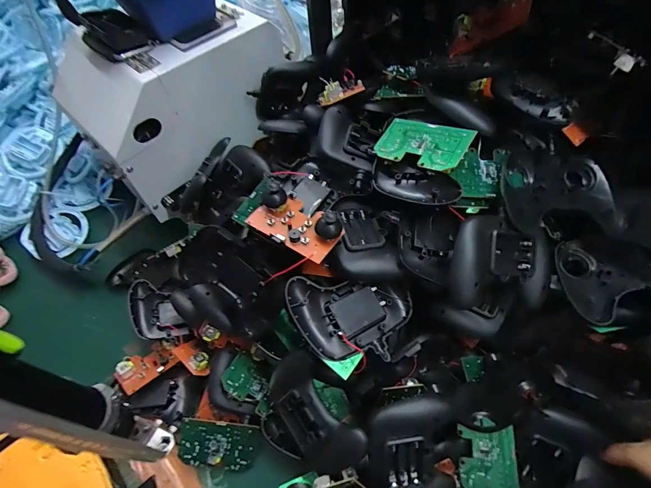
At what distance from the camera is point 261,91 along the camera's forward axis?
53.9cm

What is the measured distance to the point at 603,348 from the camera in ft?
1.337

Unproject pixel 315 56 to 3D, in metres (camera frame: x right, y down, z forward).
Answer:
(-0.015, -0.291, 0.556)

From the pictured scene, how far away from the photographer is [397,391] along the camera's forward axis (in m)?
0.385

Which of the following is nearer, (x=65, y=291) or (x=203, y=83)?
(x=203, y=83)

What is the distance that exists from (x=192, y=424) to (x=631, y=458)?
1.502 ft

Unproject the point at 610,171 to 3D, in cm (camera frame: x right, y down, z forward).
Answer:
(29.6, -7.6, 37.3)

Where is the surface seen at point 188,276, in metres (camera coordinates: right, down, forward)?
(-0.156, 0.037, 0.409)

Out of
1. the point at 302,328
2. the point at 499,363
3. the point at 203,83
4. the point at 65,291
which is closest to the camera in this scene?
the point at 302,328

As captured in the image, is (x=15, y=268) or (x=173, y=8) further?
(x=15, y=268)

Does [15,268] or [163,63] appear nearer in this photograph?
[163,63]

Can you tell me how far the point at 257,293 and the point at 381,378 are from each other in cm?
15.6

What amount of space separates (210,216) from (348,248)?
23.8 centimetres

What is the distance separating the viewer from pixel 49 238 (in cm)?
67.0

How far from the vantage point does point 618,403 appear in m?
0.389

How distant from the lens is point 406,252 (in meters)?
0.365

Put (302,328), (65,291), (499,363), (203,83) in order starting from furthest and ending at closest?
(65,291) > (203,83) > (499,363) > (302,328)

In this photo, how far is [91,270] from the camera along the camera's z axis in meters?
0.603

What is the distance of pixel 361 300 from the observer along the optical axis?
36.3 centimetres

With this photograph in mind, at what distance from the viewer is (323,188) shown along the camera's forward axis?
0.397 m

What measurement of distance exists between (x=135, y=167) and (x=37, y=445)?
375mm

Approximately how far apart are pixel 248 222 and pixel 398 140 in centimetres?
17.8

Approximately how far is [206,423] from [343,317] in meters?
0.234
